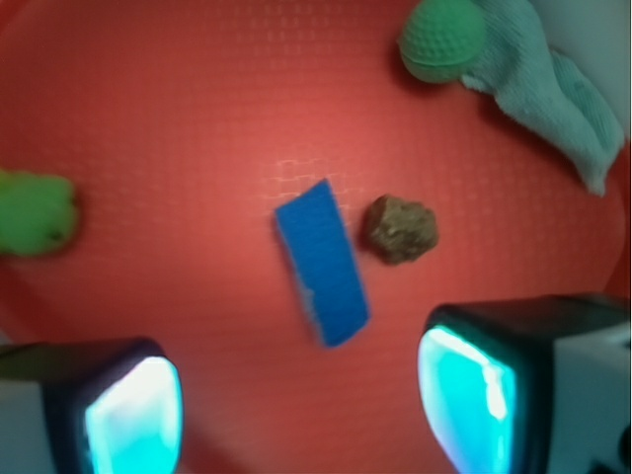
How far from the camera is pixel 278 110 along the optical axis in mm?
169

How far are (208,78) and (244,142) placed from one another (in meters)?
0.039

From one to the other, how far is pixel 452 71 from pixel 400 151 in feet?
0.148

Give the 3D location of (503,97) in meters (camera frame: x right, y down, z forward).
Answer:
(0.103, -0.073, 0.157)

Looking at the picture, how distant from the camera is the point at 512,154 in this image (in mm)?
178

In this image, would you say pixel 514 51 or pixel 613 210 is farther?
pixel 613 210

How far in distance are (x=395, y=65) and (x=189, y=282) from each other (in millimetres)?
160

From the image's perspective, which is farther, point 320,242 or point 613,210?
point 613,210

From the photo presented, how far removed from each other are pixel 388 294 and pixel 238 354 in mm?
82

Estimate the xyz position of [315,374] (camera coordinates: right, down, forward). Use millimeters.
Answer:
(8, 68, 164)

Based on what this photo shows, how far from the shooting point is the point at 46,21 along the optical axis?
160 mm

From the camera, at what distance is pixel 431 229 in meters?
0.148

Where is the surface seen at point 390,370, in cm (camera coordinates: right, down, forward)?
(4.7, 6.7, 16.8)

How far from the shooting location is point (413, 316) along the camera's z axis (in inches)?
6.70

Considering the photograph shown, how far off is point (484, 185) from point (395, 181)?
0.051 m

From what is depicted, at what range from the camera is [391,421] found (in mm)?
167

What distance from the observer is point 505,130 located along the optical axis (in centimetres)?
17.8

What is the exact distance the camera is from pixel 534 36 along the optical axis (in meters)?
0.145

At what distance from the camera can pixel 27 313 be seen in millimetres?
153

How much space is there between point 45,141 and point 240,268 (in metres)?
0.120
